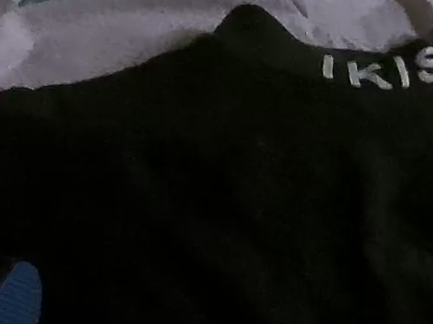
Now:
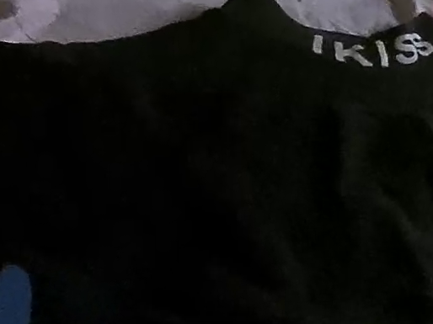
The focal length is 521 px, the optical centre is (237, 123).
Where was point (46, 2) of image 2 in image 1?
[18, 40]
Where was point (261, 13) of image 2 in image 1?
[260, 38]
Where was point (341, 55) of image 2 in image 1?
[356, 79]
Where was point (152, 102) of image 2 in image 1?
[137, 155]
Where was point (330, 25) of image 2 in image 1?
[342, 42]
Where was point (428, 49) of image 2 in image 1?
out of view
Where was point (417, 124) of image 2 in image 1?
out of view
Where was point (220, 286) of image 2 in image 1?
out of view
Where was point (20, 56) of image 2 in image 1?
out of view
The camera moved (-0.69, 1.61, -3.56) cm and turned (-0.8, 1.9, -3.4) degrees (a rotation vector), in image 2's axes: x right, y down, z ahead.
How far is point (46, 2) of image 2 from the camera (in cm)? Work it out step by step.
In image 1: (18, 40)
Lens distortion: too large to triangulate
Depth by eye: about 26.6 cm
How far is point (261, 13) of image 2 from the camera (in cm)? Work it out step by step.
In image 1: (260, 38)
Lens distortion: small
Without the rotation = (260, 38) rotated by (0.8, -1.9, 3.4) degrees = (248, 32)
Disparity in y = 32 - 13 = 19 px
Pixels from centre = 32 - 123 = -91 px
Depth = (focal length * move down - pixels from centre * move ahead) / disparity = (521 * 1.61 - (-91) * (-3.56)) / 19 = (838.81 - 323.96) / 19 = 514.85 / 19 = 27.1 cm
